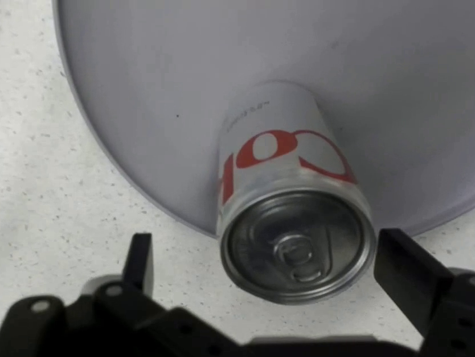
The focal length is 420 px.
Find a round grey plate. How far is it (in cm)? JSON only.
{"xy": [422, 72], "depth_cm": 21.2}
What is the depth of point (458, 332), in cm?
8.5
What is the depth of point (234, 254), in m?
0.152
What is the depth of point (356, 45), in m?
0.208
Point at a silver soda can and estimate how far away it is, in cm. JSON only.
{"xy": [295, 231], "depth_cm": 14.4}
